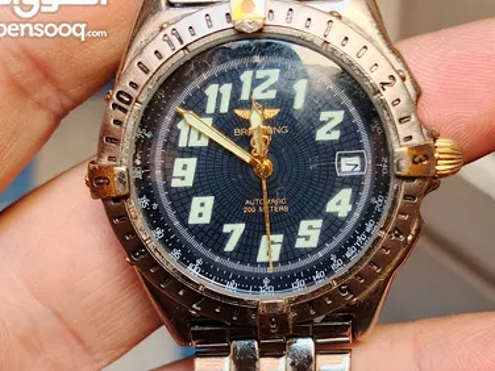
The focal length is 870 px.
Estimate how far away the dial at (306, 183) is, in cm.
10.7
